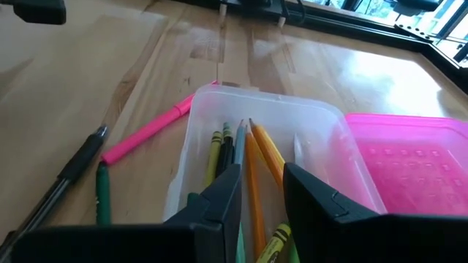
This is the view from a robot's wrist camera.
Query: To keep the pink pen at pixel x=150, y=131 from colliding with the black pen at pixel x=73, y=172, which sideways direction in the image should it not be moved, right or left?
a) left
b) right
Result: a
Query: Is a left pan the correct fix for the pink pen at pixel x=150, y=131 being off-centre?
a) yes
b) no
Result: a
Query: In standard image coordinates, is the x value of the black pen at pixel x=73, y=172 greater than half the image width?
a) no
b) yes
Result: a
